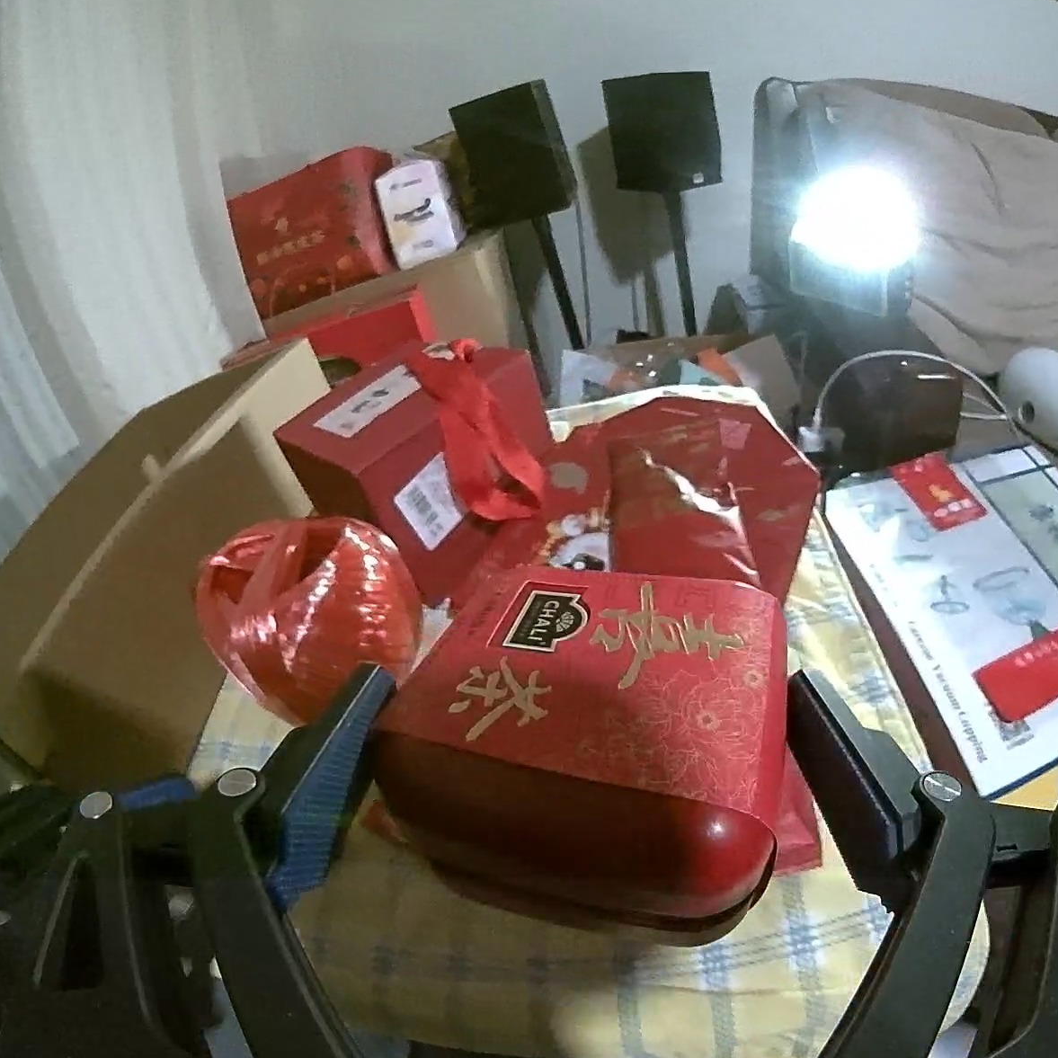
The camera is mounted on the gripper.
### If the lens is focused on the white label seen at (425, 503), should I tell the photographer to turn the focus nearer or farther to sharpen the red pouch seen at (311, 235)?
Farther

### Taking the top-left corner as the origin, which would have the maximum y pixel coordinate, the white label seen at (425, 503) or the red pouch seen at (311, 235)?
The white label

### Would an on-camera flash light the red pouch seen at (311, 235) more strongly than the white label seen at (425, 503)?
No

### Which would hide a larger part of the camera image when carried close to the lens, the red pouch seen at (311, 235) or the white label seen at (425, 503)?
The red pouch

